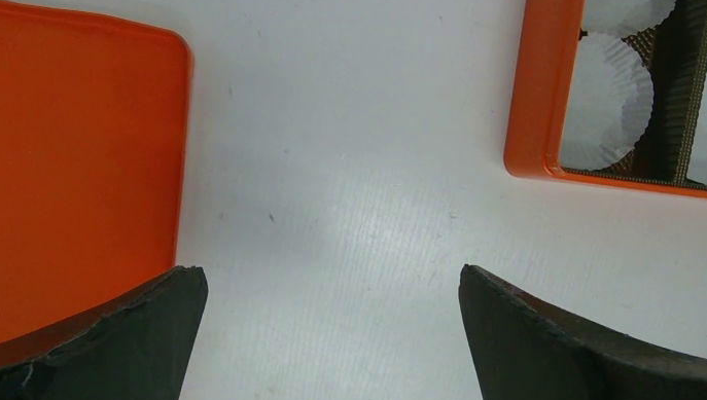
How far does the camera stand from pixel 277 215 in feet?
1.02

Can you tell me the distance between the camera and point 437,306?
338 mm

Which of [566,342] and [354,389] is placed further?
[354,389]

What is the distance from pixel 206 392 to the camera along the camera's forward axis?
31.0 cm

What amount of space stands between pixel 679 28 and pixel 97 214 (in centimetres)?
42.2

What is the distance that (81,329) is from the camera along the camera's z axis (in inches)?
3.44

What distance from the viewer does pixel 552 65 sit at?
29.6cm

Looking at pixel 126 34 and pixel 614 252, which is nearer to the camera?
pixel 126 34

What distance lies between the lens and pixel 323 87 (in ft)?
1.02

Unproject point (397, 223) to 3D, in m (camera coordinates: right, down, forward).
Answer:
(0.032, 0.018, 0.328)

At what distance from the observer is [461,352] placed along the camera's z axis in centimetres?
34.4

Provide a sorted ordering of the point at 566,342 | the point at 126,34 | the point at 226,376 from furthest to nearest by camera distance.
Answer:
the point at 226,376 → the point at 126,34 → the point at 566,342

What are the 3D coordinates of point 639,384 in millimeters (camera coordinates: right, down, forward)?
(40, 26, 63)

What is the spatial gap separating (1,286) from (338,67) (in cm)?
26.9

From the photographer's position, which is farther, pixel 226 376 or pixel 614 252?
pixel 614 252

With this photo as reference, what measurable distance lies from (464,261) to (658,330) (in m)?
0.18

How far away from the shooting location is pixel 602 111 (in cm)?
33.9

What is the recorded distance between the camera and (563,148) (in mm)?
336

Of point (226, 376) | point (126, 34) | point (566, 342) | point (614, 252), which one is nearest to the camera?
point (566, 342)

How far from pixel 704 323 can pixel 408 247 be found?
0.887 ft

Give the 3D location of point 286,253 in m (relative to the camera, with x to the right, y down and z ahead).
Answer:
(-0.048, 0.038, 0.314)

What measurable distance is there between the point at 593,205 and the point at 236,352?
294mm

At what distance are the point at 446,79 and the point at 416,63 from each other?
2.5 centimetres
